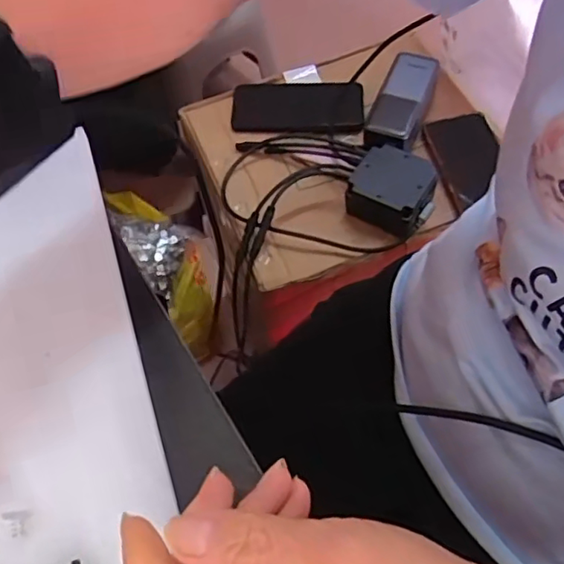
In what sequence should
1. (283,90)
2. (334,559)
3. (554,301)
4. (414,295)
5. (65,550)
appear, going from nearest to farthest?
(334,559) → (65,550) → (554,301) → (414,295) → (283,90)

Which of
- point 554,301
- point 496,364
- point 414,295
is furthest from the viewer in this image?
point 414,295

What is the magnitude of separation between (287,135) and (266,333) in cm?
24.7

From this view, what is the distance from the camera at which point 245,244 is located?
25.09 inches

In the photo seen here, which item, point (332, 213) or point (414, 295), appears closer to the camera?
point (414, 295)

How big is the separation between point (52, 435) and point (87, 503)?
0.04 meters

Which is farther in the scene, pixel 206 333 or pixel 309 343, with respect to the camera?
pixel 206 333

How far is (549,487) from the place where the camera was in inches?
12.52

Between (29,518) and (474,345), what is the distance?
0.25 meters

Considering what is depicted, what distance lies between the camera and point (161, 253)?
105.3 centimetres

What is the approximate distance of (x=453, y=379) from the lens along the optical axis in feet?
1.15

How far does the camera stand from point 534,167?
26.2 cm

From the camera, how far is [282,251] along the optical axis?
646 mm

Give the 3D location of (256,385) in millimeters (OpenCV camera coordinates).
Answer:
(-22, 90, 516)

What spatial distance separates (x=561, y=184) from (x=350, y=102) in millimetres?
528

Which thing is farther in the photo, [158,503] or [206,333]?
[206,333]

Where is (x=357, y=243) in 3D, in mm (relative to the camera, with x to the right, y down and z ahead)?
(83, -42, 645)

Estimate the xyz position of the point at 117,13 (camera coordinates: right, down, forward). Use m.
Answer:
(-0.064, -0.105, 0.230)

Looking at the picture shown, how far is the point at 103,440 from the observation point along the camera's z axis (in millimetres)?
271

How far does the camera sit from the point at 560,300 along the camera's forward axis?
0.883 feet

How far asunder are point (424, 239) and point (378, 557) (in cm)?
49.5

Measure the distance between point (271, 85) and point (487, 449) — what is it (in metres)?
0.57

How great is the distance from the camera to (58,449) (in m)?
0.27
